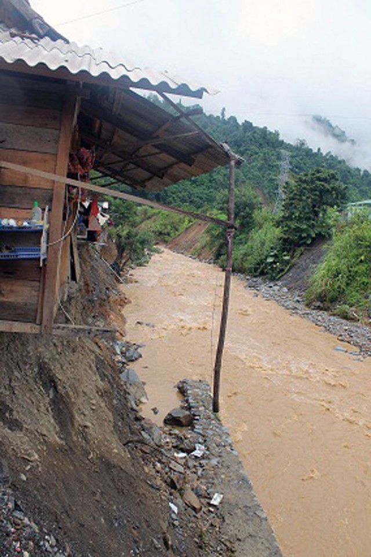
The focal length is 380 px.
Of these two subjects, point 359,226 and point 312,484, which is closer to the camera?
point 312,484

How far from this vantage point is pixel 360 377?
866cm

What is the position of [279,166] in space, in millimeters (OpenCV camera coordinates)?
(11051, -13193, 44781)

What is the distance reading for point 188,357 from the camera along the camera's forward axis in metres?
8.60

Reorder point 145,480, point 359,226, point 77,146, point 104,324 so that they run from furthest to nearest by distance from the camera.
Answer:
1. point 359,226
2. point 104,324
3. point 77,146
4. point 145,480

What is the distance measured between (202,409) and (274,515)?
5.83ft

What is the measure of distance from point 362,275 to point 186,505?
1215 centimetres

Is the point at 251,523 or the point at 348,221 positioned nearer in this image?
the point at 251,523

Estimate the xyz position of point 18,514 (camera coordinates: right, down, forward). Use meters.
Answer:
(-0.88, 1.24, 2.01)

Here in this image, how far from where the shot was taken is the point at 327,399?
7.45 m

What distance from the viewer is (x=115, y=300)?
1139cm

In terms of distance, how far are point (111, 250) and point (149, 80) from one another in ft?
42.3

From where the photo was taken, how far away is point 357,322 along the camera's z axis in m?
12.2

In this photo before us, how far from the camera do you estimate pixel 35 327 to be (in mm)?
2639

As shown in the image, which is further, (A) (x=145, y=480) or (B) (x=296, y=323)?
(B) (x=296, y=323)

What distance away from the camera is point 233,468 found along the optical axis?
4328 millimetres

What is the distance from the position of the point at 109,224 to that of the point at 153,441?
284 inches

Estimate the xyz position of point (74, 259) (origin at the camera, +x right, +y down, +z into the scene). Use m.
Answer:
(-1.37, -0.23, 4.71)

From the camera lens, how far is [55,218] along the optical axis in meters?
2.68

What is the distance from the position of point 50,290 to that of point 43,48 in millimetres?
1544

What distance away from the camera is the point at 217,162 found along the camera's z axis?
3.99 metres

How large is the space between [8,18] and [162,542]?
5.56m

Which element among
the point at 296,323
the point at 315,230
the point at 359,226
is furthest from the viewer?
the point at 315,230
